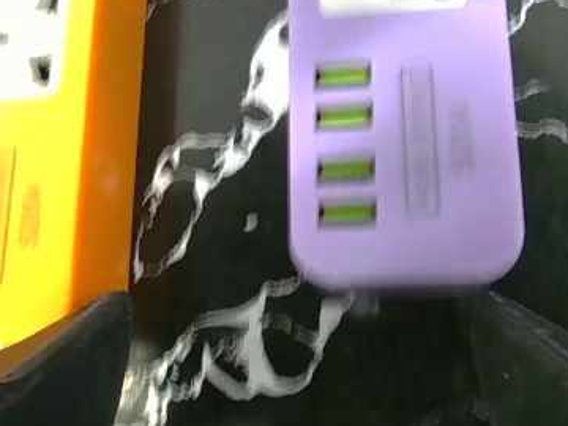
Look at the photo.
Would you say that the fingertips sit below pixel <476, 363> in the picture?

No

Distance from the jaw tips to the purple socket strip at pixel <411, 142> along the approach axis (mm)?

17 mm

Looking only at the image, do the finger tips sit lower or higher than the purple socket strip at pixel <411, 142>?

Lower

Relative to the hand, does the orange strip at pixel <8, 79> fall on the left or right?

Left

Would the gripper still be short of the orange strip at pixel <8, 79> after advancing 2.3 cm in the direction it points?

Yes

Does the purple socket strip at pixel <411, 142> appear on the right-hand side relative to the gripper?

Yes

